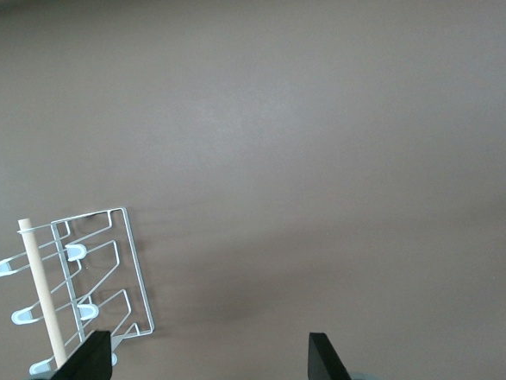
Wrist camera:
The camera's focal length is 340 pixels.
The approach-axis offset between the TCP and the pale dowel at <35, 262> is 25 cm.
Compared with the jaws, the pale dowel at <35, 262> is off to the left.
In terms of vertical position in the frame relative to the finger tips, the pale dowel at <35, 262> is further up.
